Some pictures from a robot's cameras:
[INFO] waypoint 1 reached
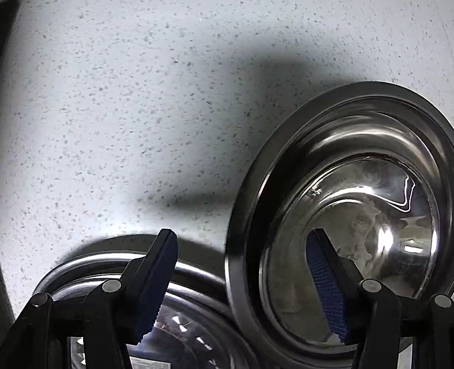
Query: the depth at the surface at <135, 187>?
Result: 16.2cm
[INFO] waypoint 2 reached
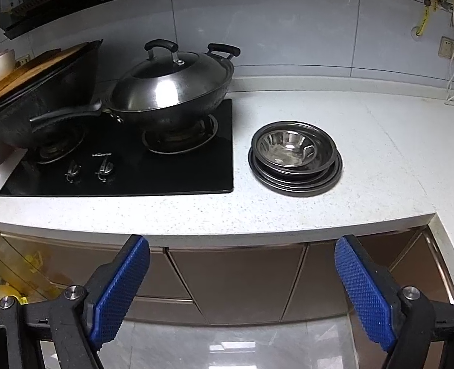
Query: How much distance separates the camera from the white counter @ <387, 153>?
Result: 41.4cm
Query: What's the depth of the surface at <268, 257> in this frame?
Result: 42.1cm
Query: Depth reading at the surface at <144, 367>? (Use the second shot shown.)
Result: 84.5cm
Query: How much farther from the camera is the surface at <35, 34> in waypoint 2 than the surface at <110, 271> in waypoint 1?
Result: 49.7cm
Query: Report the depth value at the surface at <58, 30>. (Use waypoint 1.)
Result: 15.1cm
